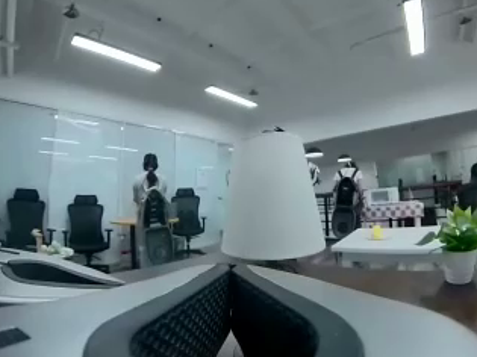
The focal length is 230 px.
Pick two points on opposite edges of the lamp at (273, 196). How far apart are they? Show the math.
True size ≈ 12.6 cm
Opposite edges: (227, 196), (315, 196)
Size in pixels = 315 − 227 = 88 px
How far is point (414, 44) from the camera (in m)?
2.443
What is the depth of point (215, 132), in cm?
508.7
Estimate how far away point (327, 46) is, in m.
3.824
